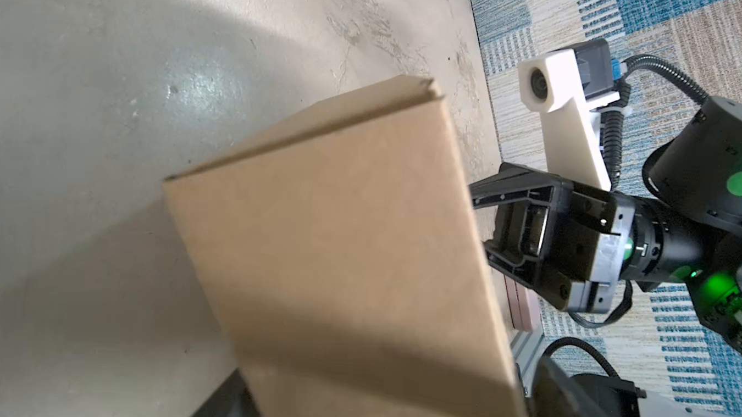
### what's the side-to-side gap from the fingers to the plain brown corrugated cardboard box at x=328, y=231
Left: 13 mm.

